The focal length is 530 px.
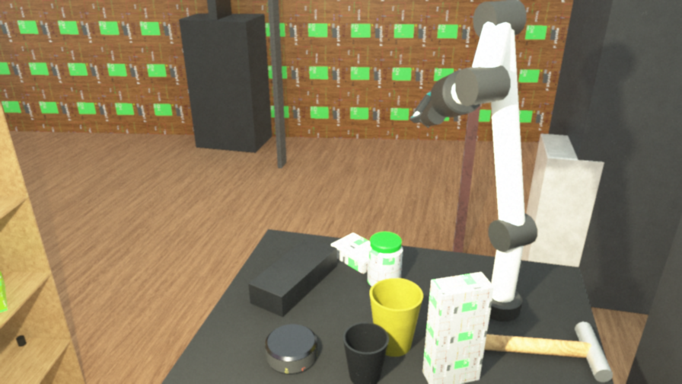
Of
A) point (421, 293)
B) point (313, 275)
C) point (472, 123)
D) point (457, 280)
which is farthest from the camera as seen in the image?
point (472, 123)

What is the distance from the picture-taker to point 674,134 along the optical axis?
190.3 centimetres

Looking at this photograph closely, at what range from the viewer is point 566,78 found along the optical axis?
240.1cm

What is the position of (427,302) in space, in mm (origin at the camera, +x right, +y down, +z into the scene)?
(164, 211, 1000)

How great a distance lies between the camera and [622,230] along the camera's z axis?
2106 mm

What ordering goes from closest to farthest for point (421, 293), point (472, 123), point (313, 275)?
point (421, 293) → point (313, 275) → point (472, 123)

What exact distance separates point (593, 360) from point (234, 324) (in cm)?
60.5

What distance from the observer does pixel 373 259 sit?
100.7cm

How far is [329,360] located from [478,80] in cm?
50.0

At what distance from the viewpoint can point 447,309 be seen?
0.74 m

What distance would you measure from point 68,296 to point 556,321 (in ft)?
7.07

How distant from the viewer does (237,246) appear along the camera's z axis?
2733 mm

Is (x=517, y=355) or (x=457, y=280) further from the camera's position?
(x=517, y=355)

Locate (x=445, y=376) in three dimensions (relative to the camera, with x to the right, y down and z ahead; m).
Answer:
(0.160, 0.282, 0.806)

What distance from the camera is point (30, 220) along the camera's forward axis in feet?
5.01

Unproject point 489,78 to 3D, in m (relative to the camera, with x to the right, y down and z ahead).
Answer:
(0.215, -0.163, 0.760)

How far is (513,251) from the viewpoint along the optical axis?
2.945ft

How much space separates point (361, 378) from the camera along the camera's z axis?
804 millimetres

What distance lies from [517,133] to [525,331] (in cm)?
35.1

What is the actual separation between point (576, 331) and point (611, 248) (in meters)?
1.42

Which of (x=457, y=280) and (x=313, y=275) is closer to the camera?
(x=457, y=280)

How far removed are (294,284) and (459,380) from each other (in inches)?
13.18
